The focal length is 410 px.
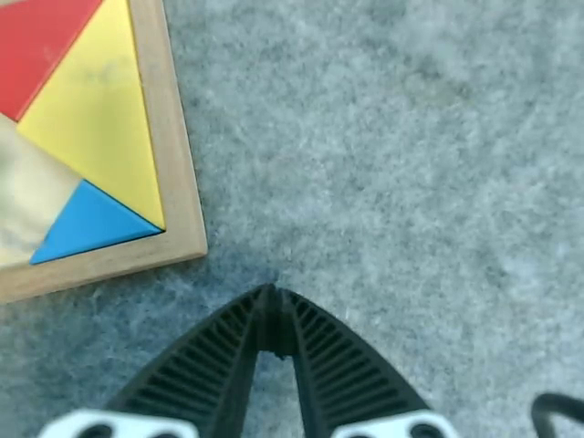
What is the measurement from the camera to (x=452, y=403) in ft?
0.403

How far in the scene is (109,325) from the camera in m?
0.141

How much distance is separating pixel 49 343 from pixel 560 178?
177 millimetres

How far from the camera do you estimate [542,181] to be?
0.420 ft

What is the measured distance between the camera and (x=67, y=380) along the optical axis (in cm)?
14.0

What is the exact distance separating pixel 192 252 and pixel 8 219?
7.1cm

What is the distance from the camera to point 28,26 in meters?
0.151

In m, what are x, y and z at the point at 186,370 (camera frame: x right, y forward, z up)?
(-0.025, 0.088, -0.032)

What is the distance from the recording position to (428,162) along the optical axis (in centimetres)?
13.4

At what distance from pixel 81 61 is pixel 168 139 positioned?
0.145 feet

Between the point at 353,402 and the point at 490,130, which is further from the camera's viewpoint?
the point at 490,130

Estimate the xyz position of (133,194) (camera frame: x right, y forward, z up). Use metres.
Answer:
(-0.056, 0.136, 0.008)

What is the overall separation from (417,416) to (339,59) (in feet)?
0.372

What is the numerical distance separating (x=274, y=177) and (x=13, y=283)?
0.095m

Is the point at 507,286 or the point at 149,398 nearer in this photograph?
the point at 149,398

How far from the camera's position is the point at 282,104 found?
5.64 inches

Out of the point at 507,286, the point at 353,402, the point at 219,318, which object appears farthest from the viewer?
the point at 507,286

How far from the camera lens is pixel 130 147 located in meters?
0.138

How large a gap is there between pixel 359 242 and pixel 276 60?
71 millimetres

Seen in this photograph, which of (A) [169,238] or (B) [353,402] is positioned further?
(A) [169,238]

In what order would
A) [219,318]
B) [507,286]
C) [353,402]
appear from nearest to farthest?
[353,402], [219,318], [507,286]

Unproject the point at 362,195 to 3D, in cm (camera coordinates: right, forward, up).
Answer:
(2.0, 13.5, 0.8)

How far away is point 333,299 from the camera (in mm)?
132
